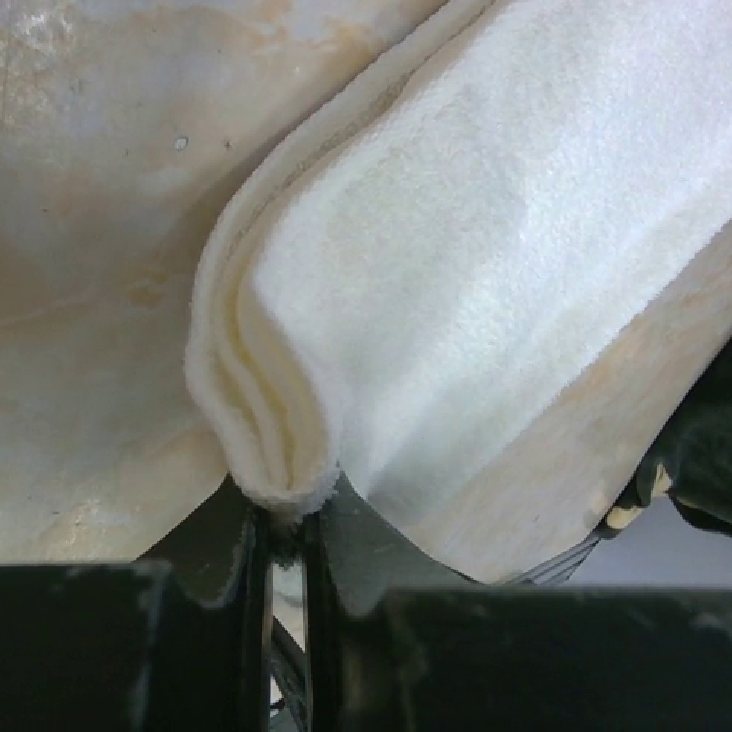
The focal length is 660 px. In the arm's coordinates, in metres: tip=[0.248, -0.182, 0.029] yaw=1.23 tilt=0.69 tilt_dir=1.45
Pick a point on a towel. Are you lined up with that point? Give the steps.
Towel: pixel (468, 220)
Where the gripper would land if lowered vertically: (234, 400)
Gap right in the image: about 0.064 m
Gap up in the image: about 0.032 m
Image right, in the arm's axes = (cos(yaw), sin(yaw)) = (cos(1.23), sin(1.23)) = (0.334, 0.942)
Image up, in the arm's axes = (-sin(yaw), cos(yaw)) = (-0.942, 0.334)
Move = gap right * image right + gap up * image up = 0.064 * (0.334, 0.942) + 0.032 * (-0.942, 0.334) = (-0.009, 0.071) m
New position = tip + move = (0.248, -0.182) + (-0.009, 0.071) = (0.239, -0.111) m
Distance to move = sqrt((-0.009)^2 + 0.071^2) = 0.072 m
Lined up (within 0.02 m)? 0.072 >= 0.02, so no
